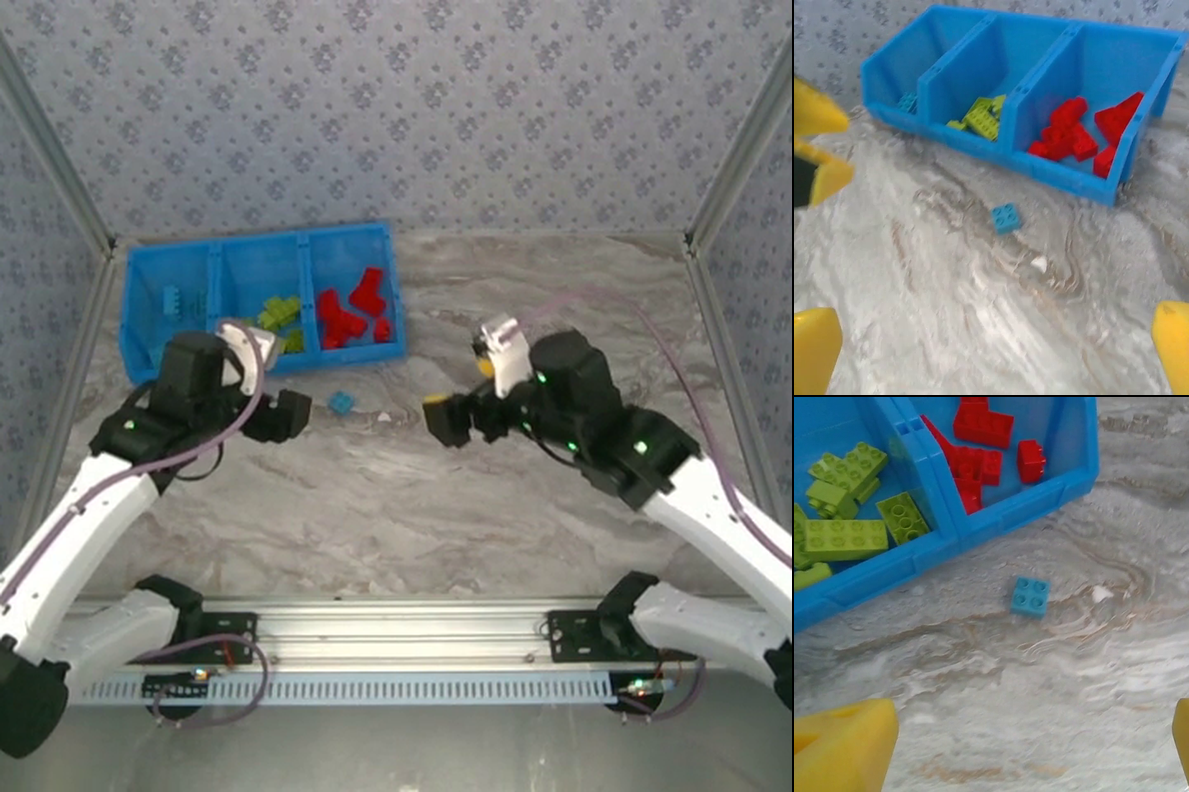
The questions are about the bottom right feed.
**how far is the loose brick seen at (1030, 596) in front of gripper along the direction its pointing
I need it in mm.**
around 199 mm

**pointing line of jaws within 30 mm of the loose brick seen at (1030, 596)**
no

